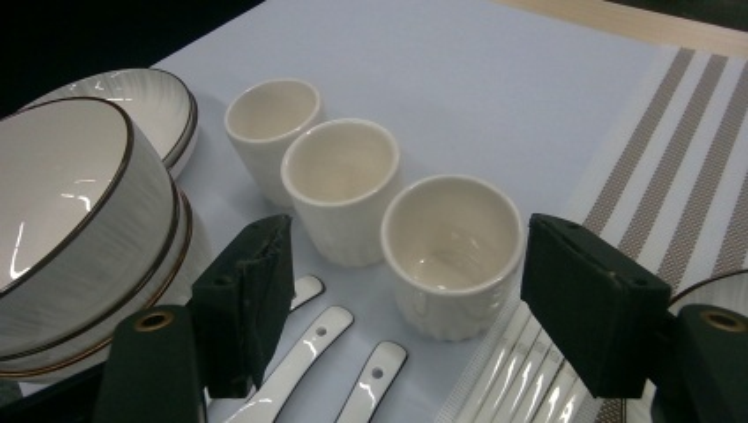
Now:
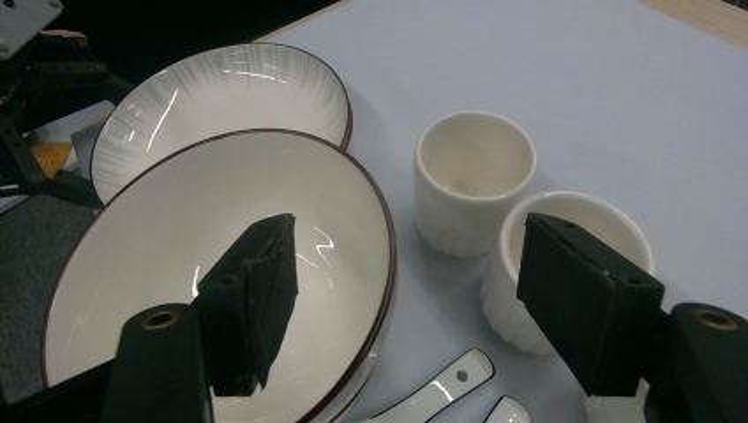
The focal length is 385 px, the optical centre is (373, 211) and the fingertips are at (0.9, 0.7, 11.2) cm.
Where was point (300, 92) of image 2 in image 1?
[159, 106]
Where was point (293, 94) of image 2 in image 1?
[154, 109]
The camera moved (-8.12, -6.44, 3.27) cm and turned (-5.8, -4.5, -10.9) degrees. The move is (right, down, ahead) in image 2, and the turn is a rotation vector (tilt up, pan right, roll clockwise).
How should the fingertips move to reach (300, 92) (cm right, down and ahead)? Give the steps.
Same point in image 1: (159, 106)
Lens distortion: small
Corrected for the turn = (159, 106) rotated by (5.8, 4.5, 10.9) degrees = (217, 32)
Shift in x = 217 − 300 = -83 px
Pixels from centre = 217 − 373 = -156 px
Depth = (focal length × move right − pixels from centre × move ahead) / shift = (385 × (-8.12) − (-156) × 3.27) / (-83) = (-3126.2 − (-510.12)) / (-83) = -2616.08 / (-83) = 31.5 cm
Right of the camera = (x − centre x) × depth / focal length = (300 − 373) × 31.5 / 385 = -6.0 cm
Down from the camera = (y − centre y) × depth / focal length = (92 − 211) × 31.5 / 385 = -9.7 cm
Offset = (right, down, depth) − fingertips = (-6.0, -9.7, 31.5) − (0.9, 0.7, 11.2) = (-6.9, -10.4, 20.3) cm
Between the fingers? no
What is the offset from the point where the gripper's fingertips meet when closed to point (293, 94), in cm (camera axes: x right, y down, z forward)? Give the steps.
Same point in image 1: (154, 109)
Lens distortion: small
Corrected for the turn = (154, 109) rotated by (5.8, 4.5, 10.9) degrees = (211, 34)
Shift in x = 211 − 293 = -82 px
Pixels from centre = 211 − 373 = -162 px
Depth = (focal length × move right − pixels from centre × move ahead) / shift = (385 × (-8.12) − (-162) × 3.27) / (-82) = (-3126.2 − (-529.74)) / (-82) = -2596.46 / (-82) = 31.7 cm
Right of the camera = (x − centre x) × depth / focal length = (293 − 373) × 31.7 / 385 = -6.6 cm
Down from the camera = (y − centre y) × depth / focal length = (94 − 211) × 31.7 / 385 = -9.6 cm
Offset = (right, down, depth) − fingertips = (-6.6, -9.6, 31.7) − (0.9, 0.7, 11.2) = (-7.5, -10.3, 20.5) cm
Between the fingers? no
